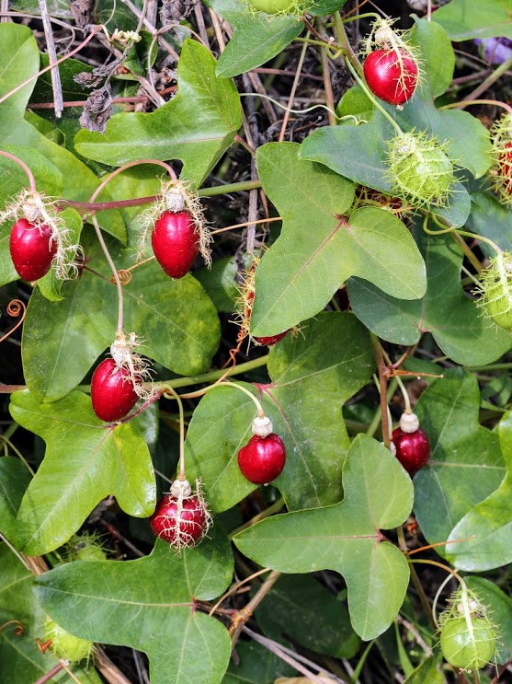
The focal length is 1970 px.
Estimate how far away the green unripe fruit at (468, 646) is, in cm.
79.9
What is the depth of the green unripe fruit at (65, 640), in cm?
82.8
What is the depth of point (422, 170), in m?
0.78
